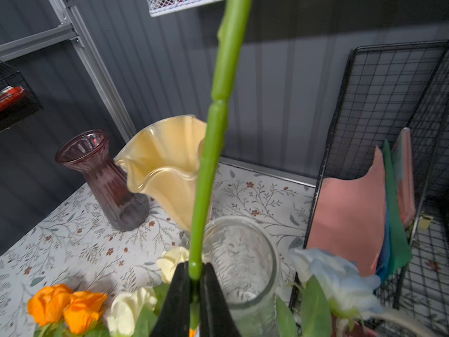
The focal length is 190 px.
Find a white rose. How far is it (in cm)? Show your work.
Location: (127, 304)
Endpoints: (115, 298), (138, 316)
Size in the image = √((138 - 115)² + (316 - 298)²) = 29 px
True size ≈ 4.5 cm
Distance = focal length · true size / size in the image = 190 · 4.5 / 29 = 29.5 cm
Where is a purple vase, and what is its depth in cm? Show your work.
Location: (105, 187)
Endpoints: (73, 138), (144, 220)
Size in the image = √((144 - 73)² + (220 - 138)²) = 108 px
True size ≈ 22.2 cm
Distance = focal length · true size / size in the image = 190 · 22.2 / 108 = 39.1 cm
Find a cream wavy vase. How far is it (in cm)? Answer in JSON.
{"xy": [159, 157], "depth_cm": 31.4}
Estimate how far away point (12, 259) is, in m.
0.471
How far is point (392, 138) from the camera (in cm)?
30.3
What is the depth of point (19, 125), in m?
0.521
